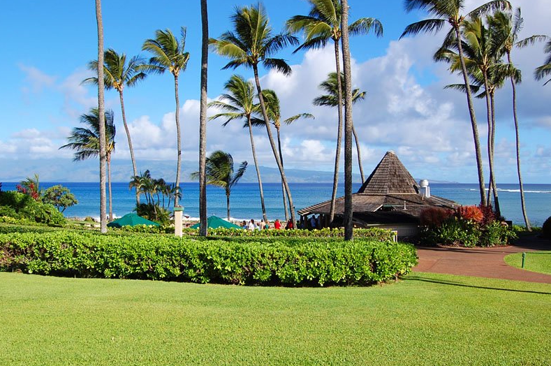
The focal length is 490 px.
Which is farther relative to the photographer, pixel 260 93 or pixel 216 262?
pixel 260 93

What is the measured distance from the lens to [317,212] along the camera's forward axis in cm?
2509

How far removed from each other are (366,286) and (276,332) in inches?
200

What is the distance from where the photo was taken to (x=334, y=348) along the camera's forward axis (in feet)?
18.8

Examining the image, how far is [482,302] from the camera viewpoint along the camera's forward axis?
856 cm

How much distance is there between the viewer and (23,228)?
17.5 metres

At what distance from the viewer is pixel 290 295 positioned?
8.96 m

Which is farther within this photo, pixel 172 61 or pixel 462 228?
pixel 172 61

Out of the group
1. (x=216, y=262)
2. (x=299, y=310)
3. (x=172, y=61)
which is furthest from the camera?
(x=172, y=61)

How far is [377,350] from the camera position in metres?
5.68

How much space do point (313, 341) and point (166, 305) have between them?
9.10 ft

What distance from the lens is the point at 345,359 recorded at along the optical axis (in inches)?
213

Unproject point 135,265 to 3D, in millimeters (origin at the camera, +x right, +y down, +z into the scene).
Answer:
(-3195, 1868, 11122)

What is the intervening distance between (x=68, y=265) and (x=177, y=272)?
2.62m

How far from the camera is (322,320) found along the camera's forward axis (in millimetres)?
6887

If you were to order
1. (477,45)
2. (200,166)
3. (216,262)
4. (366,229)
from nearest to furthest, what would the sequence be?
(216,262) < (200,166) < (366,229) < (477,45)

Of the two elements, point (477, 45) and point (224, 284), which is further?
point (477, 45)

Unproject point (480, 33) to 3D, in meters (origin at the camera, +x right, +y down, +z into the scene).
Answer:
(10.54, -7.69, 24.72)

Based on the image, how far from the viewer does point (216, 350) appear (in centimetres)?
558

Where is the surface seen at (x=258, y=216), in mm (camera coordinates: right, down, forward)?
(-2690, 5128, 75219)

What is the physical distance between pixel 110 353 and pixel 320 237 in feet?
41.4

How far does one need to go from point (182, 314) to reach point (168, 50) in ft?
77.6

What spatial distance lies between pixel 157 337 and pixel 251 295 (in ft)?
9.89
